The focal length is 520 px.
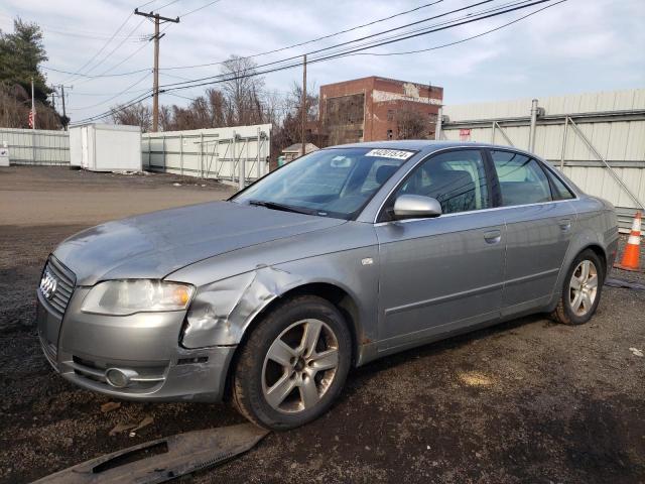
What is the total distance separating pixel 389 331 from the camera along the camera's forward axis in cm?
322

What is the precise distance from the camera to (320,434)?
9.39 feet

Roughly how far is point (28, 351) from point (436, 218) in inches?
121

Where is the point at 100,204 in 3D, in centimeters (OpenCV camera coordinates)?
(-643, -109, 1500)

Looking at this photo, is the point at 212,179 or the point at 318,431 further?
the point at 212,179

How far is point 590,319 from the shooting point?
197 inches

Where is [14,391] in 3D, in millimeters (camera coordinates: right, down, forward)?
(-1886, 917, 3174)

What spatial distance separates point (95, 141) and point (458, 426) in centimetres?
3206

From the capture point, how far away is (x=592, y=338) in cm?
455

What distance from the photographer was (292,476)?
248cm

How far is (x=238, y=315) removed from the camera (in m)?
2.54

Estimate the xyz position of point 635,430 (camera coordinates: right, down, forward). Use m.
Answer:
(1.82, 1.09, 3.01)

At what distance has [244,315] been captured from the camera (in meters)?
2.56

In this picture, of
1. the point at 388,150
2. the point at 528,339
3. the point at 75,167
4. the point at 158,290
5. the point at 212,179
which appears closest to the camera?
the point at 158,290

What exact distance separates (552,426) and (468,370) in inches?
31.6

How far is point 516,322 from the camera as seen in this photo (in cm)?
492

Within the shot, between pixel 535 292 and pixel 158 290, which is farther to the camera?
pixel 535 292

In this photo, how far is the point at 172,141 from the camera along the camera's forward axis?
34.2 m

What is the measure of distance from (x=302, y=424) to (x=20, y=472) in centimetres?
139

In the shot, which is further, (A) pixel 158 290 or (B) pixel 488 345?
(B) pixel 488 345

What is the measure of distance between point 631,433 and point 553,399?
48 cm

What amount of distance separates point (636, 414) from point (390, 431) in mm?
1578

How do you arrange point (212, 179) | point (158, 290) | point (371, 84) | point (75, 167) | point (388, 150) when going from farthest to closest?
1. point (371, 84)
2. point (75, 167)
3. point (212, 179)
4. point (388, 150)
5. point (158, 290)
